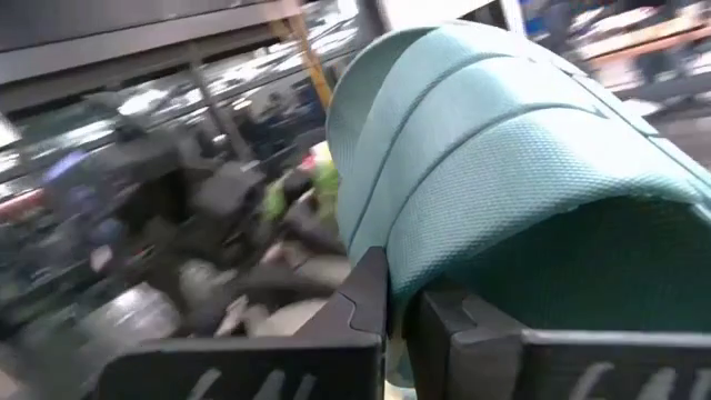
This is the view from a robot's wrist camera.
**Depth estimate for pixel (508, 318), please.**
around 0.065 meters

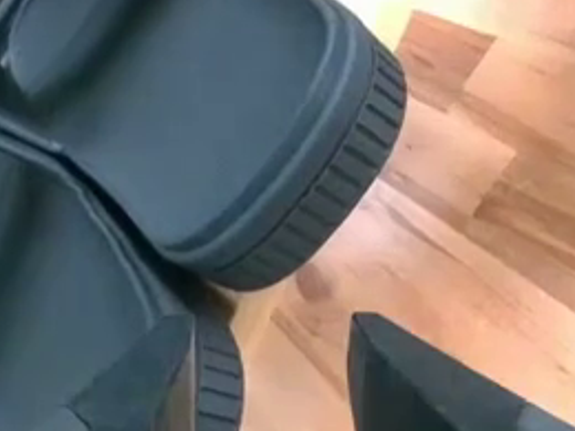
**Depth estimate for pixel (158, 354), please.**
around 0.087 meters

